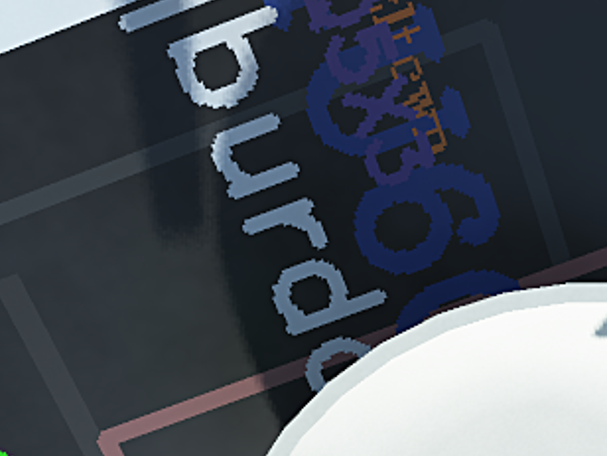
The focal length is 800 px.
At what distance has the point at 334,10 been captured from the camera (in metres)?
0.129

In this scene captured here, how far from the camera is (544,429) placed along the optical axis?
0.146 metres

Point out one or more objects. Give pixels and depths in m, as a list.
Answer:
- bowl [570, 441]: 0.147 m

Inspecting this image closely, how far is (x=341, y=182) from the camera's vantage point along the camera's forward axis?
0.450 feet

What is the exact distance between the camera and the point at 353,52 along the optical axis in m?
0.131

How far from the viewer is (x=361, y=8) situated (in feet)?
0.423

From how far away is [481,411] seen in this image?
145mm

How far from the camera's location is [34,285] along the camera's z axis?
14.3 cm
